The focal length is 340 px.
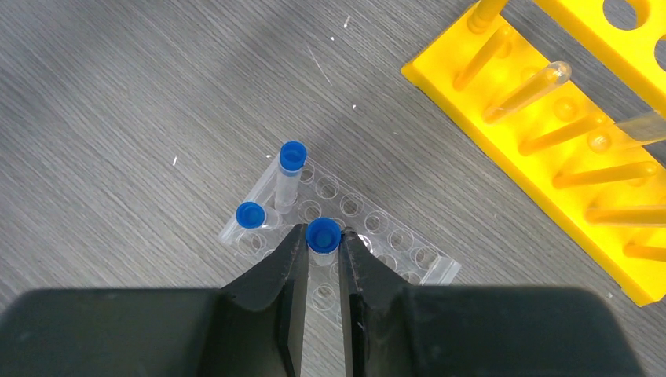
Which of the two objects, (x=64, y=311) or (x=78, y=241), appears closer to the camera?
(x=64, y=311)

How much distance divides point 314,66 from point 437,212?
0.141 metres

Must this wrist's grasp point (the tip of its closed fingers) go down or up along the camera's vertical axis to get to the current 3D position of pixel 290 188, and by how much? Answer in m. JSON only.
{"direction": "up", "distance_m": 0.021}

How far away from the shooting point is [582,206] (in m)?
0.229

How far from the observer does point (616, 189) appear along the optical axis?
0.229 m

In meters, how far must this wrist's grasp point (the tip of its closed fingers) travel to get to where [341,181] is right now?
0.101

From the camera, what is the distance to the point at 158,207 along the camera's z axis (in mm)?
247

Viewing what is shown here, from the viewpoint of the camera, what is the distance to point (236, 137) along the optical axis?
0.823ft

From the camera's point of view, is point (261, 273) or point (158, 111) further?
point (158, 111)

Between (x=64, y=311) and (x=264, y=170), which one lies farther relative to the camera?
(x=264, y=170)

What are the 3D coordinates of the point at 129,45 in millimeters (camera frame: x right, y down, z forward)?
(-153, -114, 259)

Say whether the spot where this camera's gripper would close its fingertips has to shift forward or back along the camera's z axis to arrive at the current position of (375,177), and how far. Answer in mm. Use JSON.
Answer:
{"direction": "forward", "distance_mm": 97}

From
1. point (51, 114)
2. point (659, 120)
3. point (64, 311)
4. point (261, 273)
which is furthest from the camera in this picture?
point (51, 114)

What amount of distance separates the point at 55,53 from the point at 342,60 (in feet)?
0.727

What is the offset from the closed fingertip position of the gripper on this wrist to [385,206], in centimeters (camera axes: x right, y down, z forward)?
(4.4, -0.8, 9.5)

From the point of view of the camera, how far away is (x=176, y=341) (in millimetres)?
31

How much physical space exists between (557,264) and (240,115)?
253 mm

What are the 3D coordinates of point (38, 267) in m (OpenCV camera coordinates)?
(-0.211, 0.054, 0.244)

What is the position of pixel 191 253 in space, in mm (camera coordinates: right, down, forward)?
(-99, 44, 243)

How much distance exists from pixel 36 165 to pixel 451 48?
0.317 meters

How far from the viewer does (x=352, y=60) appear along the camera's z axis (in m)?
0.255

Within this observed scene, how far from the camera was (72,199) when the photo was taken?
9.78 inches

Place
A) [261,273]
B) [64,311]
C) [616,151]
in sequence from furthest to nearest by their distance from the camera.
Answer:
[616,151] → [261,273] → [64,311]

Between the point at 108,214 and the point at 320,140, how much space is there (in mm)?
164

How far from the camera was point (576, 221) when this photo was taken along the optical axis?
22.8 cm

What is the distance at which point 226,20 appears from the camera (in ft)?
0.852

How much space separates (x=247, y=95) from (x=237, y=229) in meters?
0.100
